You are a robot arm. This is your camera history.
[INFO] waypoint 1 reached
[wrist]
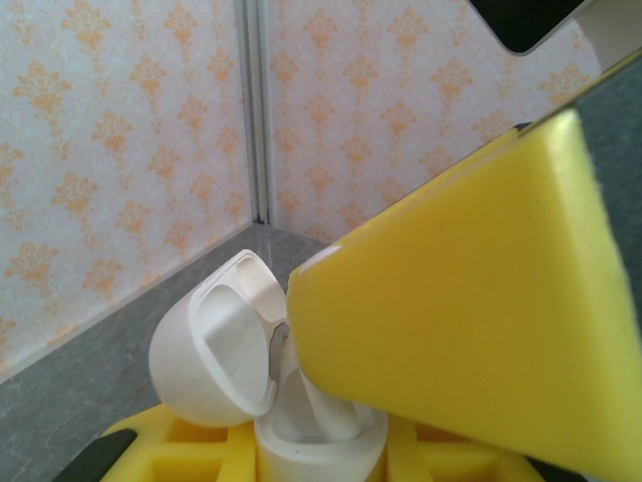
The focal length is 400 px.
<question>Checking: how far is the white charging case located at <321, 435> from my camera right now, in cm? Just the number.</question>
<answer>6.0</answer>
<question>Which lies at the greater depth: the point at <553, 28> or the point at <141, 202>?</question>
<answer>point at <141, 202></answer>
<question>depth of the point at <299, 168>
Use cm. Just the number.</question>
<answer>74.9</answer>
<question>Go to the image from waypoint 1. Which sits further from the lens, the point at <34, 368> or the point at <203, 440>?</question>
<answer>point at <34, 368></answer>
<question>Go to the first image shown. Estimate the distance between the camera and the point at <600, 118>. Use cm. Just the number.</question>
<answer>3.5</answer>
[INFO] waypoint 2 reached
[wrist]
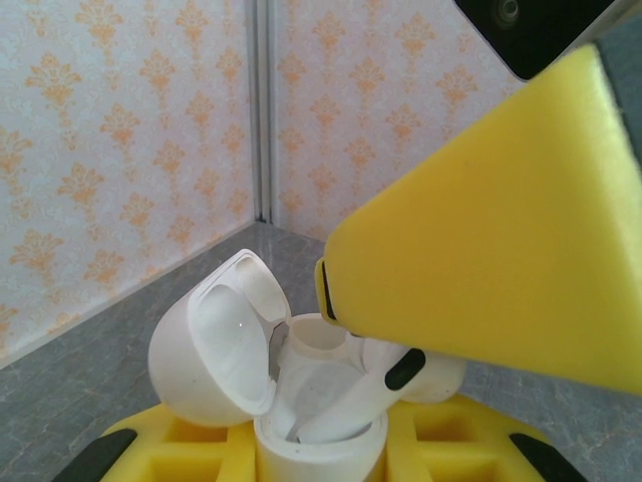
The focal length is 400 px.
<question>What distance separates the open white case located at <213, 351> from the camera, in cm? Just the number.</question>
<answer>6.8</answer>
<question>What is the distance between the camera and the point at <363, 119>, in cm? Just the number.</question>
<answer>65.4</answer>
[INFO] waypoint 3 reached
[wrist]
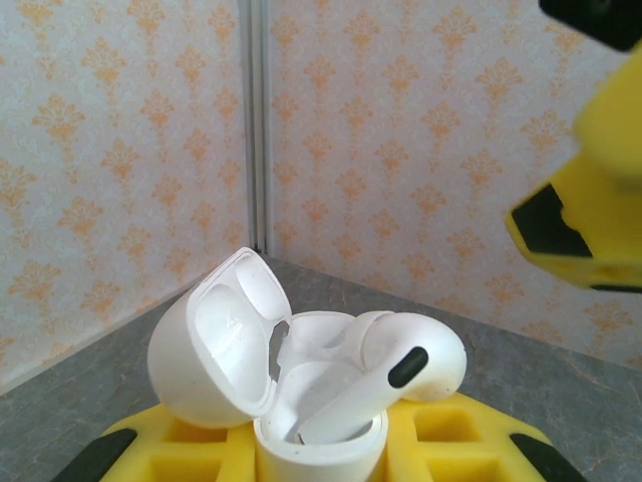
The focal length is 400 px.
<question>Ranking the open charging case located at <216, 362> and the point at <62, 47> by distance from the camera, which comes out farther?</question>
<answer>point at <62, 47></answer>
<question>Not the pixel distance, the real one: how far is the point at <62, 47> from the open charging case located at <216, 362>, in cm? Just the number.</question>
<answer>54.2</answer>
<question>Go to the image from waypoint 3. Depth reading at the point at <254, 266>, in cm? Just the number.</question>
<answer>9.8</answer>
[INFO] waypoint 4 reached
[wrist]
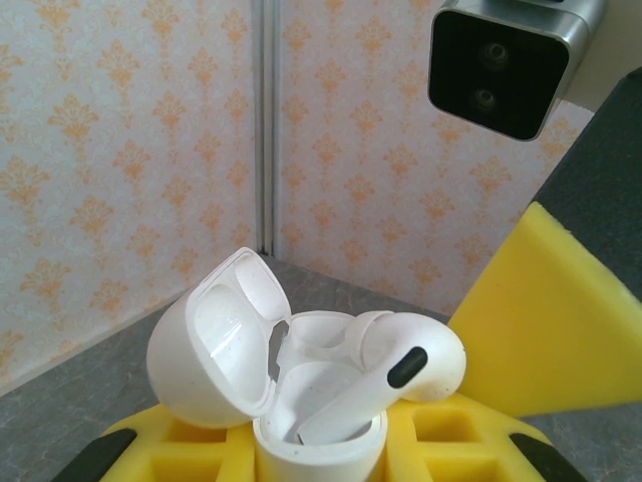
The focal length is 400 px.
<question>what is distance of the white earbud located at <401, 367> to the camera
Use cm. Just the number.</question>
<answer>6.0</answer>
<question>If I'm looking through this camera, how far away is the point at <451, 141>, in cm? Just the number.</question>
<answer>59.9</answer>
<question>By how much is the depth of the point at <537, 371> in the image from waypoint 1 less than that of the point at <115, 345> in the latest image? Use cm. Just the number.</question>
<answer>49.0</answer>
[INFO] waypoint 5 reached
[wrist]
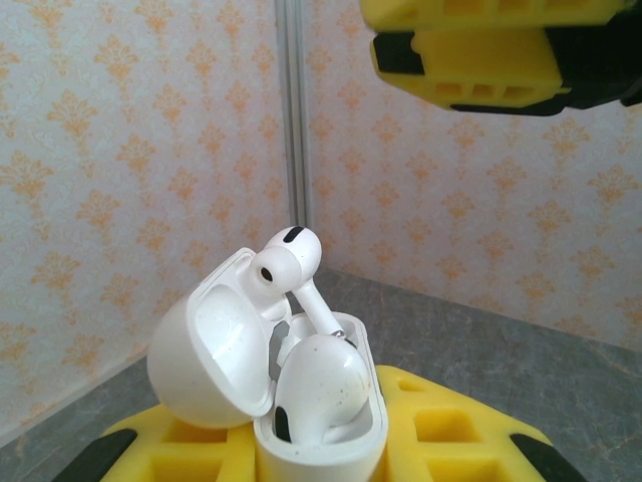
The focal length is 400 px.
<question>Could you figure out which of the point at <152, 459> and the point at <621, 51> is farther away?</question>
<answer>point at <621, 51></answer>
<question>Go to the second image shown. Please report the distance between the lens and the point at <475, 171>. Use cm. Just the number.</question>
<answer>4.4</answer>
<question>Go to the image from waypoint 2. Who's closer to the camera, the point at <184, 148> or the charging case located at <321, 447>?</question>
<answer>charging case located at <321, 447></answer>
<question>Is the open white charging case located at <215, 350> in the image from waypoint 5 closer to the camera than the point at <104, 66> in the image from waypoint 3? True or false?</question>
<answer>True.</answer>
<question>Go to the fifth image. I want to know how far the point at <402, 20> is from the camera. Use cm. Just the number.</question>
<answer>10.8</answer>
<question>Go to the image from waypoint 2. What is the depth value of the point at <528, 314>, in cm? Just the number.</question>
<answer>4.0</answer>
